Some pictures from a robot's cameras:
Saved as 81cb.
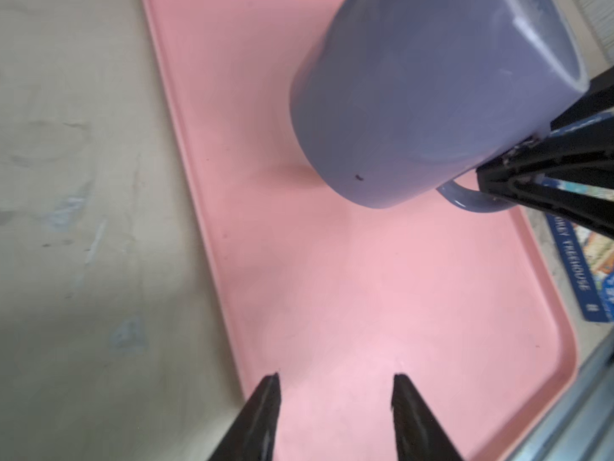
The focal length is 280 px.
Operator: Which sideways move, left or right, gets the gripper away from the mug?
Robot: Left
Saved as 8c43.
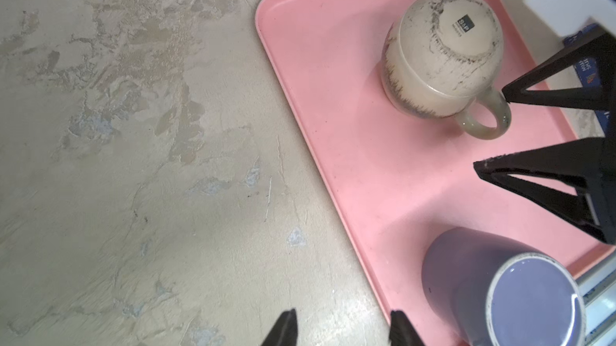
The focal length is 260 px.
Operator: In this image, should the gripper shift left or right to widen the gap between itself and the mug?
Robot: Left
